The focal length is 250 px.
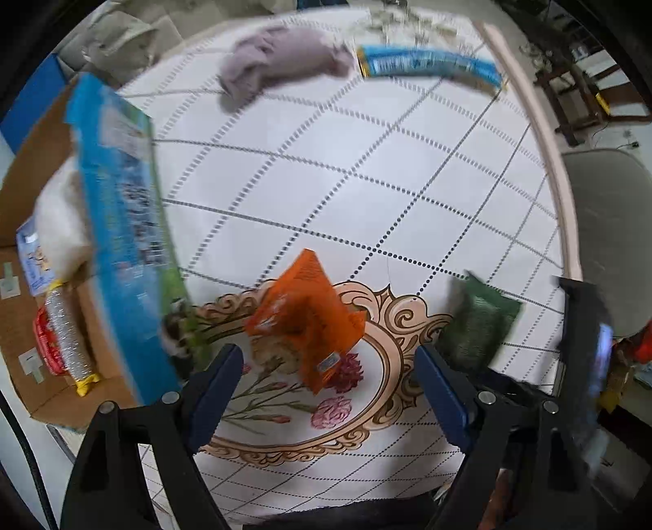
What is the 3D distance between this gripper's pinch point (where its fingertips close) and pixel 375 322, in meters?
0.087

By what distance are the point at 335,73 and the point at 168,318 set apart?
24.4 cm

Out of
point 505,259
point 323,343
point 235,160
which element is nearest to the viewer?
point 323,343

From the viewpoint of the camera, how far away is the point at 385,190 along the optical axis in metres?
0.191

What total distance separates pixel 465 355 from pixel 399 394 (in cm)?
8.3

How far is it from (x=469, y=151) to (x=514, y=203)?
0.241ft

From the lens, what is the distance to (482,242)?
0.666 feet

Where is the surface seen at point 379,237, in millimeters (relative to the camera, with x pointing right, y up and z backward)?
(42, 32, -197)

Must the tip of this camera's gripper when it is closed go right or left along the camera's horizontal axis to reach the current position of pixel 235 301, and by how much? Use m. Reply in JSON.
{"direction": "left", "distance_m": 0.076}

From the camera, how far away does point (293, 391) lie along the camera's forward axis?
0.700ft

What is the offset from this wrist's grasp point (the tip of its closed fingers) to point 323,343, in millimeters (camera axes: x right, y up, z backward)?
(-2, -8, -28)

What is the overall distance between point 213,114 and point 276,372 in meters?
0.239

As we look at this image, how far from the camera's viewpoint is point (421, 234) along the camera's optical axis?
198 millimetres

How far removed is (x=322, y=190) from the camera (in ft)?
0.617

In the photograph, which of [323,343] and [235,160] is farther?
[235,160]

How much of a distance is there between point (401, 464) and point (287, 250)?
0.291 metres

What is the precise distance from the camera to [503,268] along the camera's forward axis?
0.208 metres

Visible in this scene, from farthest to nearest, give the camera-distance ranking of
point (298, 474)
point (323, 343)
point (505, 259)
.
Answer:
point (298, 474) → point (505, 259) → point (323, 343)

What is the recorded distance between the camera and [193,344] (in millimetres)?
174

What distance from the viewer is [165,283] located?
0.159 meters

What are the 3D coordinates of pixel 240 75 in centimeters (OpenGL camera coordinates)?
(-6.6, 15.2, -13.4)

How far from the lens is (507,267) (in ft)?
0.684

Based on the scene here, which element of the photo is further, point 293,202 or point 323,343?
point 293,202

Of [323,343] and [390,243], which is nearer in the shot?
[323,343]

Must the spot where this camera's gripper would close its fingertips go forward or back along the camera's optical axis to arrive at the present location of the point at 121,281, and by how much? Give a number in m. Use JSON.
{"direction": "back", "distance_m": 0.023}

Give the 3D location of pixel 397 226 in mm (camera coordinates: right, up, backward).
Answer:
(57, 41, -196)

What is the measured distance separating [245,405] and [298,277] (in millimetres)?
144
